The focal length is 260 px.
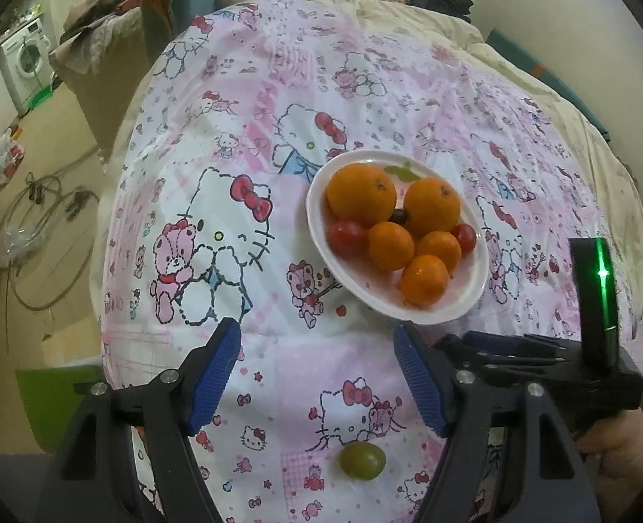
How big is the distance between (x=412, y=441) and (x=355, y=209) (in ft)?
0.65

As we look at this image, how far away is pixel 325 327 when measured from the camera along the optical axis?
0.665 feet

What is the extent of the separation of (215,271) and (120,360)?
4.53 inches

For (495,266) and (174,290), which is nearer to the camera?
(174,290)

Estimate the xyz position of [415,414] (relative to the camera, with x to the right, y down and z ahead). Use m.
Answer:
(0.078, 0.126, 0.182)

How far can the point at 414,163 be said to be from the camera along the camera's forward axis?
0.28 m

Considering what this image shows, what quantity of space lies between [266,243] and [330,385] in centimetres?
11.9

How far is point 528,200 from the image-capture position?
1.079 feet

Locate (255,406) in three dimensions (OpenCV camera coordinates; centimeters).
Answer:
(-4.3, 9.5, 15.1)

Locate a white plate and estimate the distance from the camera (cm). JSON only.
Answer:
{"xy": [472, 296], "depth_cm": 21.6}

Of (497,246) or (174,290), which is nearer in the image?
(174,290)

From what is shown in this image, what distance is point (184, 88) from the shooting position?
0.27 metres

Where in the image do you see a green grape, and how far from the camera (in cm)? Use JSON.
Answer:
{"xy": [361, 460], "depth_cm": 13.8}

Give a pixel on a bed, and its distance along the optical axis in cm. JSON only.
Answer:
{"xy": [247, 121], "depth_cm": 25.3}

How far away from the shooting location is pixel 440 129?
1.160 ft

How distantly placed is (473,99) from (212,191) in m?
0.52

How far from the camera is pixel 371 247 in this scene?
21.5cm

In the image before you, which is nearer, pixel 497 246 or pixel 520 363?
pixel 520 363

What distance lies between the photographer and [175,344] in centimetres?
15.2

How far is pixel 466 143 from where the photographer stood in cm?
35.0
